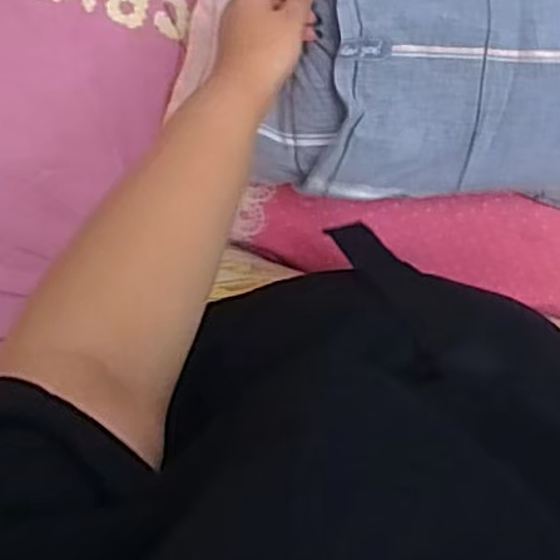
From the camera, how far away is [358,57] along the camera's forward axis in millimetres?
543

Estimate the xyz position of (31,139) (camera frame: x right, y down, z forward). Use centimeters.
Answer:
(-23.9, -14.2, 79.2)

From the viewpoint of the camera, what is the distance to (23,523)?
0.289 metres

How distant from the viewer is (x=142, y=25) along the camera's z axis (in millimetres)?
760

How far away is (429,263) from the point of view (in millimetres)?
695

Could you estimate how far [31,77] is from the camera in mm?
775

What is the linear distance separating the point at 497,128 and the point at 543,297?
0.215 m

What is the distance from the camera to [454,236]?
0.673 metres

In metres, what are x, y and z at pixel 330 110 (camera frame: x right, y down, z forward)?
(0.038, -0.129, 0.571)

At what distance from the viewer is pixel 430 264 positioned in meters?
0.696

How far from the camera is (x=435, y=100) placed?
55.4 centimetres

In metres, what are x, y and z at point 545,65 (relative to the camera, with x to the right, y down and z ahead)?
(0.198, -0.158, 0.530)

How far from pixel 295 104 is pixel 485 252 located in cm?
22.5

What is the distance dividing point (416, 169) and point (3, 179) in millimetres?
433

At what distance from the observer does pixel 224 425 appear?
354 millimetres
